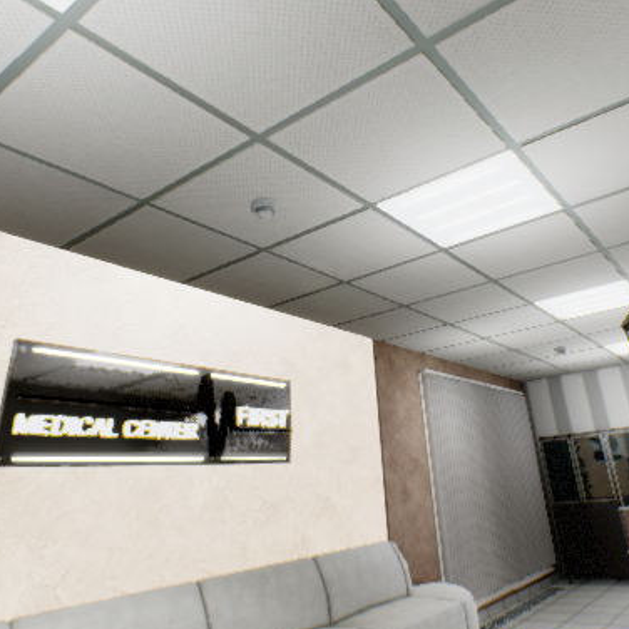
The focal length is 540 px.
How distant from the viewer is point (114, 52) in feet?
7.12

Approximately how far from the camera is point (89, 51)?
7.04 ft

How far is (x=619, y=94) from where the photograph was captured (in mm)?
2406

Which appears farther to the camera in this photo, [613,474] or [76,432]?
[613,474]

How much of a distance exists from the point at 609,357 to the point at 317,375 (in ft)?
18.5

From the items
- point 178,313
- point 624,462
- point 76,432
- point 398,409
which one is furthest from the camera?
point 624,462

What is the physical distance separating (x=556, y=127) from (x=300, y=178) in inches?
57.8

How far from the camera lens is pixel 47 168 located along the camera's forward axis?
2963 mm

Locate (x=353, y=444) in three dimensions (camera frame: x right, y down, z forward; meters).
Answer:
(0.46, 1.36, 6.03)

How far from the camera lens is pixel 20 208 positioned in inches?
133

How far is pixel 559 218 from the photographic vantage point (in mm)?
3698

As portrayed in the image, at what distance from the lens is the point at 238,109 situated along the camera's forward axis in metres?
2.50

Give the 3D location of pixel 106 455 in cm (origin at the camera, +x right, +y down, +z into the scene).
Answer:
(-137, 90, 391)

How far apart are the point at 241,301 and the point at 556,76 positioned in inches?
141

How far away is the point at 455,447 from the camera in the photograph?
296 inches

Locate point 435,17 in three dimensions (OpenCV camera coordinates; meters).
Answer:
(0.49, -1.19, 1.96)

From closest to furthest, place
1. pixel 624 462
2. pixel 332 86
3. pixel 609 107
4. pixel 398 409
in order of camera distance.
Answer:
pixel 332 86 → pixel 609 107 → pixel 398 409 → pixel 624 462

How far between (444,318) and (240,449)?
266cm

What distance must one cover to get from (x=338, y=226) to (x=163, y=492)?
231 cm

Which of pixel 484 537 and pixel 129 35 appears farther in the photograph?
pixel 484 537

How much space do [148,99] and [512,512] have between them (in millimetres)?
8125

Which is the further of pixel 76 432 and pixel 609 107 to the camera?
pixel 76 432

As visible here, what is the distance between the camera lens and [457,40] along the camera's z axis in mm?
2080
